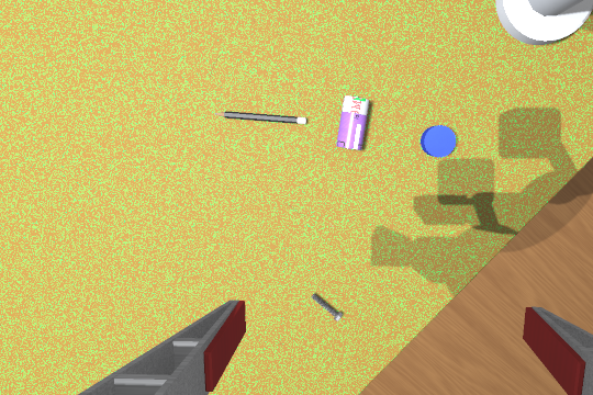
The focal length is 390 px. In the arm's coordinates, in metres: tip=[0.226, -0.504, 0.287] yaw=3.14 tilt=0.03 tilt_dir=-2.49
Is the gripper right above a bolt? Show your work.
Bolt: pixel (327, 307)
Spot straight below the gripper: (357, 194)
Gap right in the image ≈ -0.031 m
Gap up in the image ≈ -0.125 m
Image right, in the arm's axes = (cos(yaw), sin(yaw)) = (cos(3.14), sin(3.14)) = (-1.000, 0.002)
Image up, in the arm's axes = (-sin(yaw), cos(yaw)) = (-0.002, -1.000)
Move = gap right × image right + gap up × image up = -0.031 × (-1.000, 0.002) + (-0.125) × (-0.002, -1.000) = (0.031, 0.125) m
New position = tip + move = (0.226, -0.504) + (0.031, 0.125) = (0.257, -0.379) m
Length of the move = √(0.031² + 0.125²) = 0.129 m
Lined up (within 0.02 m)? 0.129 ≥ 0.02, so no
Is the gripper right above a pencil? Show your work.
Pencil: pixel (263, 117)
Spot straight below the gripper: (357, 194)
Gap right in the image ≈ -0.098 m
Gap up in the image ≈ 0.078 m
Image right, in the arm's axes = (cos(yaw), sin(yaw)) = (cos(3.14), sin(3.14)) = (-1.000, 0.002)
Image up, in the arm's axes = (-sin(yaw), cos(yaw)) = (-0.002, -1.000)
Move = gap right × image right + gap up × image up = -0.098 × (-1.000, 0.002) + 0.078 × (-0.002, -1.000) = (0.098, -0.078) m
New position = tip + move = (0.226, -0.504) + (0.098, -0.078) = (0.324, -0.582) m
Length of the move = √(0.098² + (-0.078)²) = 0.125 m
Lined up (within 0.02 m)? 0.125 ≥ 0.02, so no
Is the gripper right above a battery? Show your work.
Battery: pixel (353, 122)
Spot straight below the gripper: (357, 194)
Gap right in the image ≈ -0.007 m
Gap up in the image ≈ 0.074 m
Image right, in the arm's axes = (cos(yaw), sin(yaw)) = (cos(3.14), sin(3.14)) = (-1.000, 0.002)
Image up, in the arm's axes = (-sin(yaw), cos(yaw)) = (-0.002, -1.000)
Move = gap right × image right + gap up × image up = -0.007 × (-1.000, 0.002) + 0.074 × (-0.002, -1.000) = (0.007, -0.074) m
New position = tip + move = (0.226, -0.504) + (0.007, -0.074) = (0.233, -0.578) m
Length of the move = √(0.007² + (-0.074)²) = 0.074 m
Lined up (within 0.02 m)? 0.074 ≥ 0.02, so no
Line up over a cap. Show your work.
Cap: pixel (438, 140)
Spot straight below the gripper: (357, 194)
Gap right in the image ≈ 0.078 m
Gap up in the image ≈ 0.057 m
Image right, in the arm's axes = (cos(yaw), sin(yaw)) = (cos(3.14), sin(3.14)) = (-1.000, 0.002)
Image up, in the arm's axes = (-sin(yaw), cos(yaw)) = (-0.002, -1.000)
Move = gap right × image right + gap up × image up = 0.078 × (-1.000, 0.002) + 0.057 × (-0.002, -1.000) = (-0.078, -0.057) m
New position = tip + move = (0.226, -0.504) + (-0.078, -0.057) = (0.148, -0.561) m
Length of the move = √((-0.078)² + (-0.057)²) = 0.097 m
Lined up before moving (within 0.02 m)? 0.097 ≥ 0.02, so no
